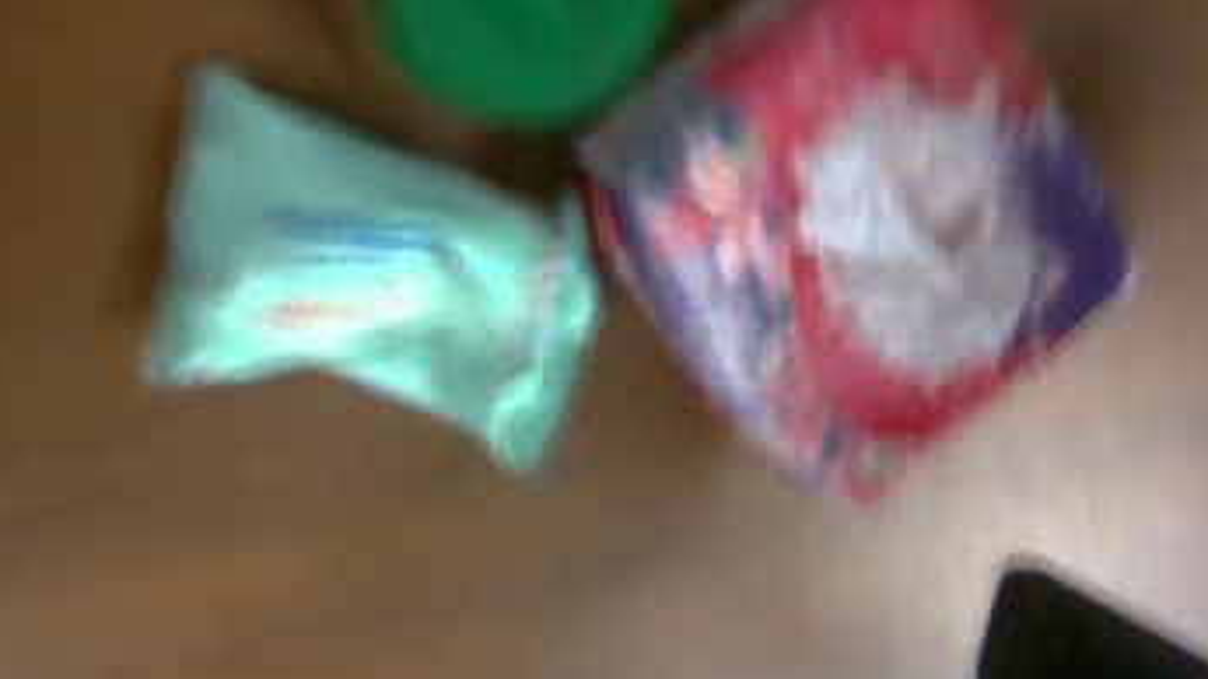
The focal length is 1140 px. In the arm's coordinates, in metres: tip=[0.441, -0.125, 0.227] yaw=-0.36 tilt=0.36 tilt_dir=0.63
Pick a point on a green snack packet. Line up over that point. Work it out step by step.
Green snack packet: at (372, 271)
Spot straight below the gripper: (274, 250)
Error right in the image ≈ 0.026 m
Error up in the image ≈ -0.007 m
Image right, in the arm's axes = (cos(yaw), sin(yaw)) = (cos(-0.36), sin(-0.36)) = (0.936, -0.352)
Image up, in the arm's axes = (-sin(yaw), cos(yaw)) = (0.352, 0.936)
Move = error right * image right + error up * image up = 0.026 * (0.936, -0.352) + (-0.007) * (0.352, 0.936) = (0.022, -0.016) m
New position = tip + move = (0.441, -0.125) + (0.022, -0.016) = (0.463, -0.141) m
Distance to move = sqrt(0.022^2 + (-0.016)^2) = 0.027 m
Lined up to begin with (within 0.02 m)? 0.027 >= 0.02, so no
